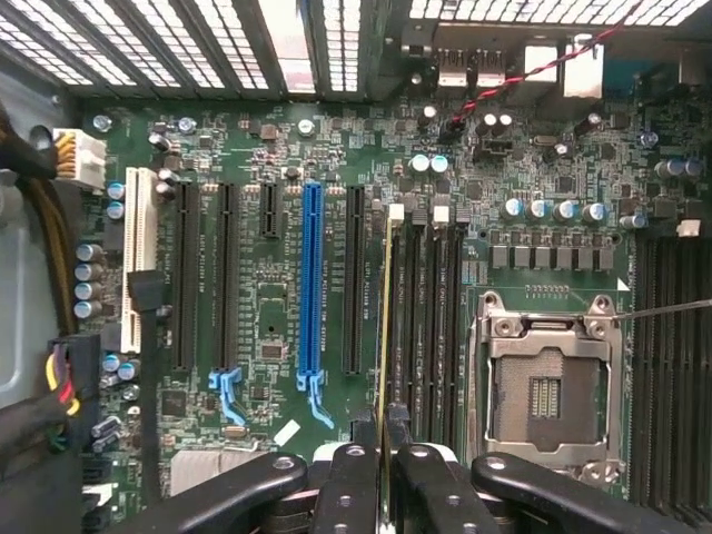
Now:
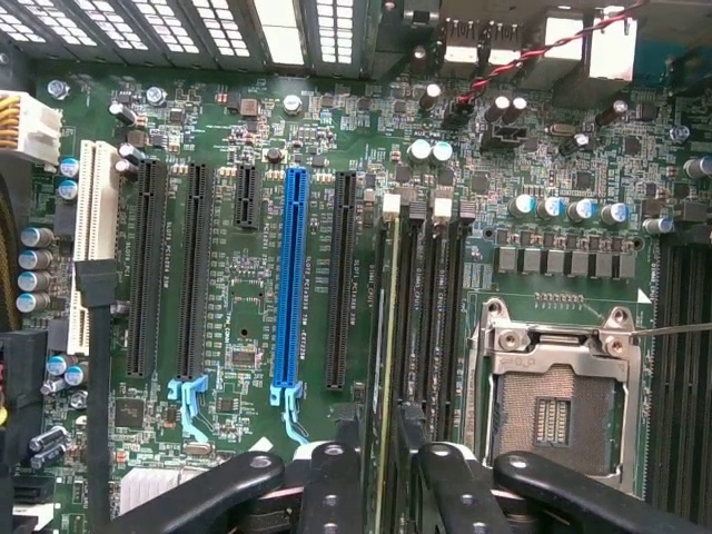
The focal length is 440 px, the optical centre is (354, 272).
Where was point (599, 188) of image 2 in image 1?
[579, 190]
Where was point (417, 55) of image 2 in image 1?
[414, 81]
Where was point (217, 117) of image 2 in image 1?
[240, 141]
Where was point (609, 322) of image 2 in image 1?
[592, 308]
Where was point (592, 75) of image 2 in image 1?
[566, 94]
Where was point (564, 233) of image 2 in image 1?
[550, 231]
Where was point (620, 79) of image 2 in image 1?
[591, 97]
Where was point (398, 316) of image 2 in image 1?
[406, 310]
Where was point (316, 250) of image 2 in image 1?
[332, 255]
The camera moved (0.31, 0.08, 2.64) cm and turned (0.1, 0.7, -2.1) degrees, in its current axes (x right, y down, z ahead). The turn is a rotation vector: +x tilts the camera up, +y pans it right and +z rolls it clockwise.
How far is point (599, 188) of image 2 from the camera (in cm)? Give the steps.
Same point in image 1: (579, 190)
Lens distortion: small
Corrected for the turn = (579, 190) rotated by (-0.1, -0.7, 2.1) degrees = (575, 199)
Disparity in x = 575 - 599 = -24 px
Pixels from centre = 575 - 354 = 221 px
Depth = (focal length · move right - pixels from centre · move ahead) / disparity = (440 · 0.31 - 221 · 2.64) / (-24) = (136.4 - 583.44) / (-24) = -447.04 / (-24) = 18.6 cm
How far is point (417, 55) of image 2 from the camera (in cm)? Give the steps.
Same point in image 1: (414, 81)
Lens distortion: small
Corrected for the turn = (414, 81) rotated by (-0.1, -0.7, 2.1) degrees = (415, 84)
Disparity in y = 84 - 55 = 29 px
Pixels from centre = 84 - 272 = -188 px
Depth = (focal length · move down - pixels from centre · move ahead) / disparity = (440 · 0.08 - (-188) · 2.64) / 29 = (35.2 - (-496.32)) / 29 = 531.52 / 29 = 18.3 cm
